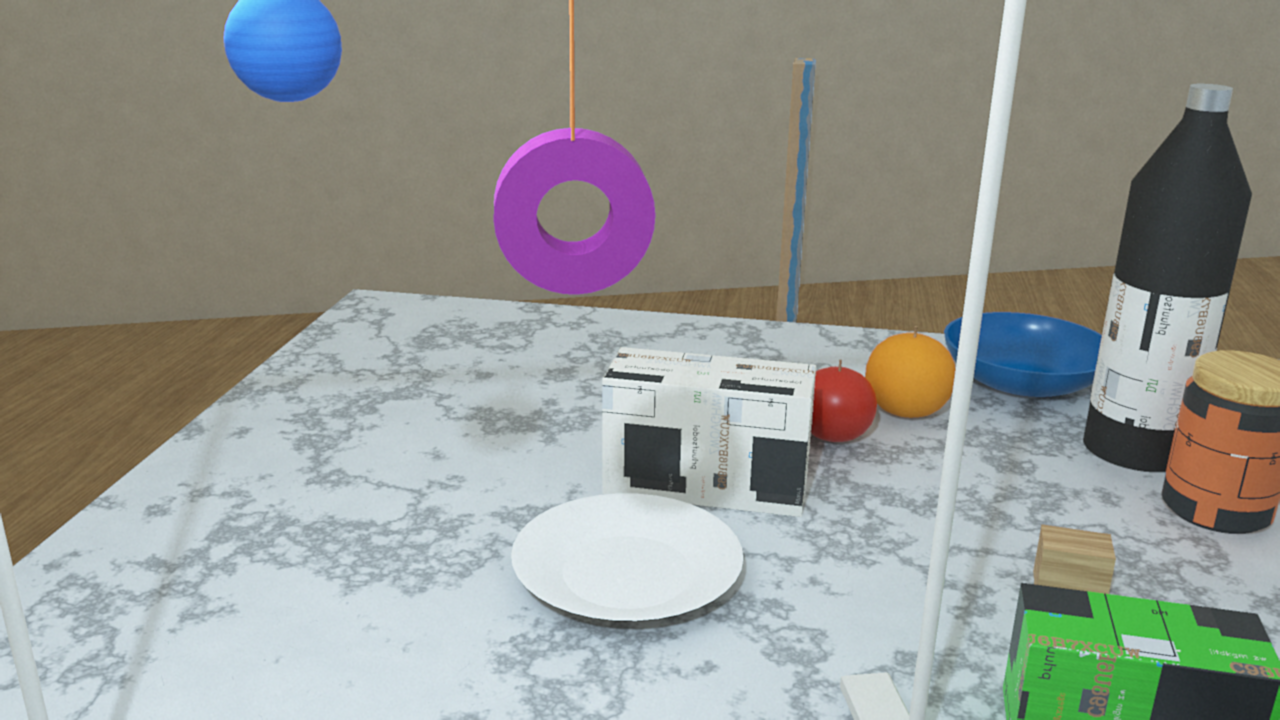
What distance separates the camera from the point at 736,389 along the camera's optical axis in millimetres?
851

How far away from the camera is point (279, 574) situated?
797mm

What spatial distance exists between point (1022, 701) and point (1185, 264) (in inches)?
16.76

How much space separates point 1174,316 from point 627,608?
0.496m

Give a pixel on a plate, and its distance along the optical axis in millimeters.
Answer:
(627, 556), 817 millimeters

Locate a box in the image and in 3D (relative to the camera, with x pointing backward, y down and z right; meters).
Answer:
[707,429], at (-0.865, 0.053, 0.051)

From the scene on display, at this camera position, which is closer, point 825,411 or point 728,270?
point 825,411

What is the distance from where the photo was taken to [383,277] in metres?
3.792

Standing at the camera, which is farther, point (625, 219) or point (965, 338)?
point (965, 338)

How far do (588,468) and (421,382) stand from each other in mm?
238

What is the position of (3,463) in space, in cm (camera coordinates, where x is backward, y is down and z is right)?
(-280.0, 25.4, -156.3)

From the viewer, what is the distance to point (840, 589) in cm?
79.1

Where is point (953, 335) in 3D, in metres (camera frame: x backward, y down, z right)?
(-1.149, -0.025, 0.316)

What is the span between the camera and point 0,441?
2.907 meters

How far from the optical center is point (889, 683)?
2.232 feet

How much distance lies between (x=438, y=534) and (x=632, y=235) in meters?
0.437

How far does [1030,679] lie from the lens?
61.9 centimetres

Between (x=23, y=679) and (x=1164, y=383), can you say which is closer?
(x=23, y=679)

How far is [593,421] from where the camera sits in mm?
1028
